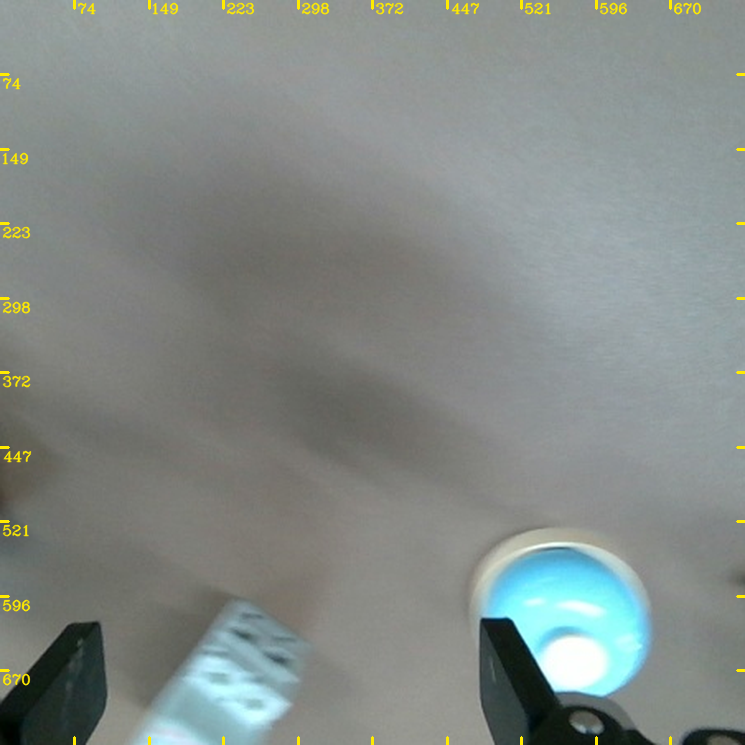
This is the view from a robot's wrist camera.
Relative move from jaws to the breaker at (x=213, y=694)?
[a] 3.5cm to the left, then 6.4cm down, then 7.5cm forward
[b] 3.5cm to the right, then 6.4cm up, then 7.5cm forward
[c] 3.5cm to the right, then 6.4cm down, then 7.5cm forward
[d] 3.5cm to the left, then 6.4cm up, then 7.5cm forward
[a]
